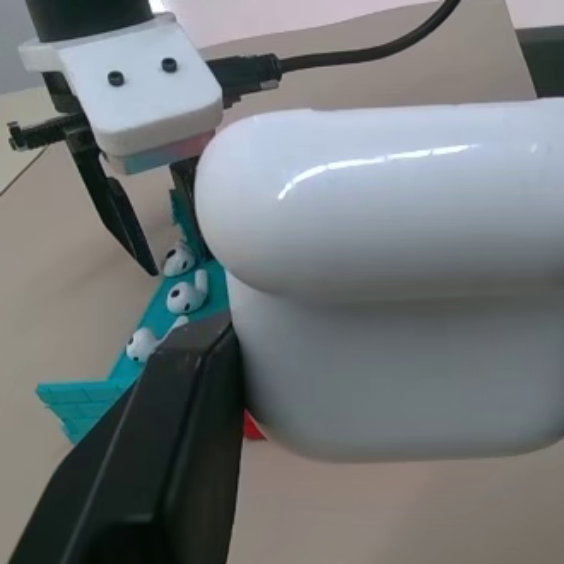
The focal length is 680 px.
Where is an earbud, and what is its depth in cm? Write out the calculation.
Pixel: (187, 296)
Edges: (168, 308), (207, 283)
Size in the image = √((207 - 168)² + (308 - 283)²) = 46 px
Actual size ≈ 2.2 cm
Depth = focal length · actual size / size in the image = 680 · 2.2 / 46 = 32.5 cm
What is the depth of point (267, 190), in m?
0.069
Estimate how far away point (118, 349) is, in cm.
29.7
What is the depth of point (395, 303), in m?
0.082
